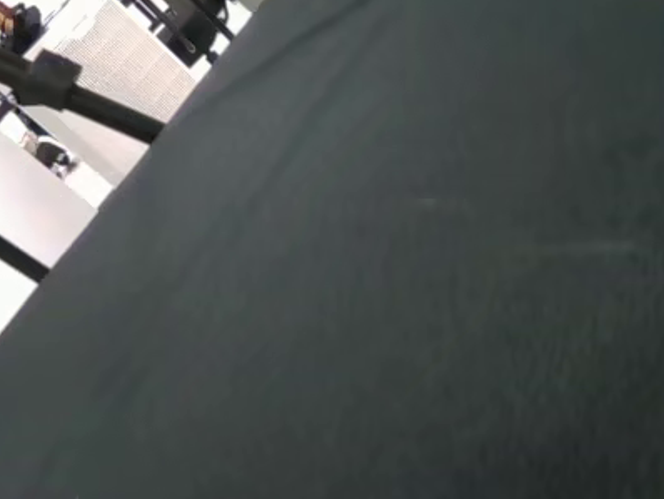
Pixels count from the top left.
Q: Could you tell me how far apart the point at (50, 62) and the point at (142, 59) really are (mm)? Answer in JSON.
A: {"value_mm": 2065}
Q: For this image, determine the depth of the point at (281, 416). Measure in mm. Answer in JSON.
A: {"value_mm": 283}
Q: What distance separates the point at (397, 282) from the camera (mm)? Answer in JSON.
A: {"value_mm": 287}
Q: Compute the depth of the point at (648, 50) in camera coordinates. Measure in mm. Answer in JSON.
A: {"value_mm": 274}
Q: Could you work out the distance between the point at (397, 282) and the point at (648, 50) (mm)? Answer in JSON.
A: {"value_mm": 93}
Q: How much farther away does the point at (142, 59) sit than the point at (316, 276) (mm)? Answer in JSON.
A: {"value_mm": 2414}
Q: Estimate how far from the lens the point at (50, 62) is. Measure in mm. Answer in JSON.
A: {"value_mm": 741}
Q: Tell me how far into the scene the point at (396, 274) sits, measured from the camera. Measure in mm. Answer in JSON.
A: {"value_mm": 293}
